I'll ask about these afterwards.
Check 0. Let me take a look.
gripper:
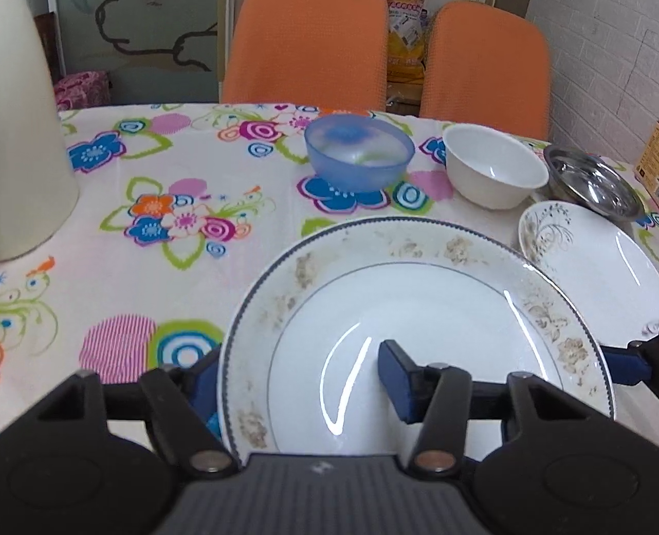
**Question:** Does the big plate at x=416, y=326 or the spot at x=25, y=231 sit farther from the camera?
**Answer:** the spot at x=25, y=231

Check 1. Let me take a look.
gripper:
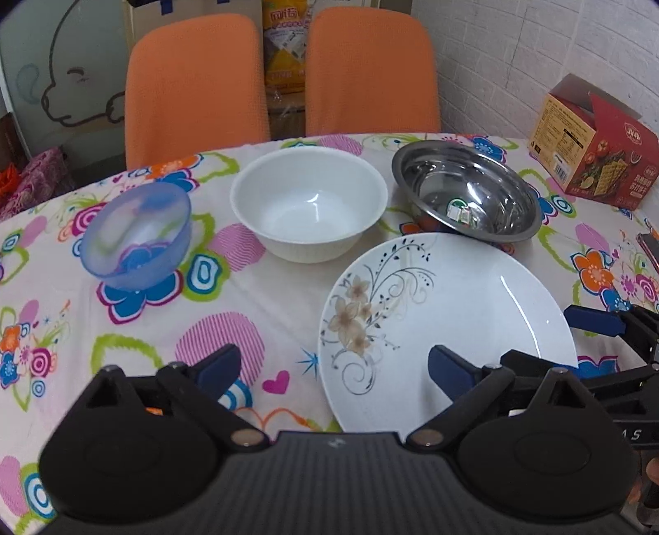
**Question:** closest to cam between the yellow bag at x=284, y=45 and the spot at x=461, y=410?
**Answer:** the spot at x=461, y=410

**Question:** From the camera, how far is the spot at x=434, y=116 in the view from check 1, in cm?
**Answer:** 77.2 cm

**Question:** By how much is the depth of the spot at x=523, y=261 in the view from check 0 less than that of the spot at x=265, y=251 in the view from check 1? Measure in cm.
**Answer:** 5.9 cm

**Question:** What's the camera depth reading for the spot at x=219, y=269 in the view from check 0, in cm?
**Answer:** 26.9 cm

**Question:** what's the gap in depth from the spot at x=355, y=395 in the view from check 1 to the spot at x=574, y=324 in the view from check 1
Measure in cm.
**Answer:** 3.2 cm

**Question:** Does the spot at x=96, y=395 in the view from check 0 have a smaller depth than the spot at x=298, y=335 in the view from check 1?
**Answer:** yes

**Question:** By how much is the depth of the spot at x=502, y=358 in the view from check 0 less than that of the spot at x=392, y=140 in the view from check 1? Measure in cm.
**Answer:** 19.7 cm

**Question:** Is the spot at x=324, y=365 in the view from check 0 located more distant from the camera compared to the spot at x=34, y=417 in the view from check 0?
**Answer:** yes

